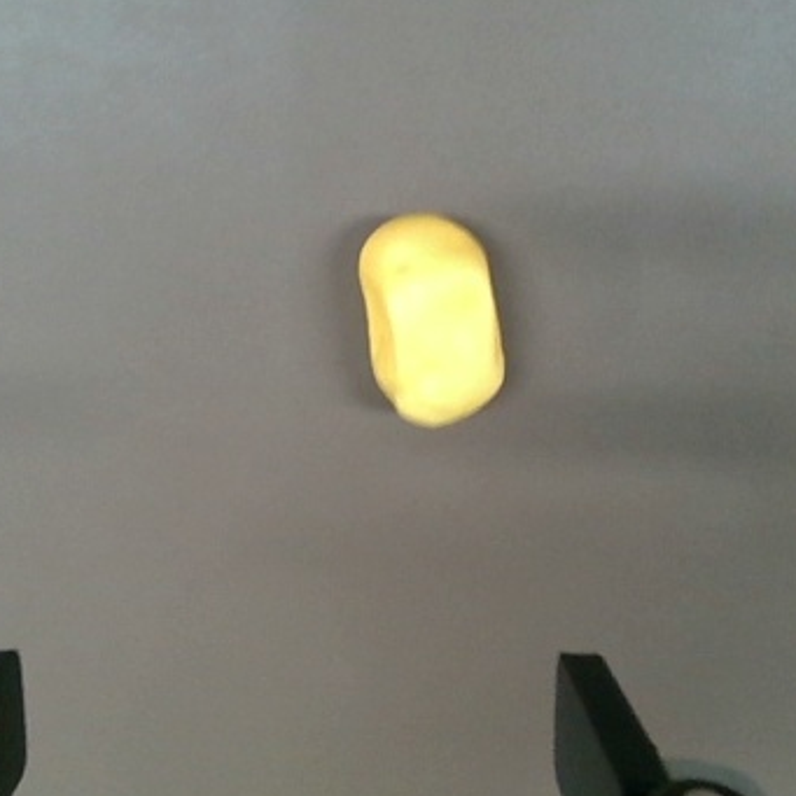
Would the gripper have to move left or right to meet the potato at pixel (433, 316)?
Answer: The side of the gripper that the potato at pixel (433, 316) is on is the right.
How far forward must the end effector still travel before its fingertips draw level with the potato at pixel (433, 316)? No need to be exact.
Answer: Depth-wise, along the approach, the potato at pixel (433, 316) lies in front of the fingers by 0.22 metres.
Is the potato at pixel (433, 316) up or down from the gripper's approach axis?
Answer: To aim directly at the potato at pixel (433, 316), the end effector must shift, in its own frame, up.
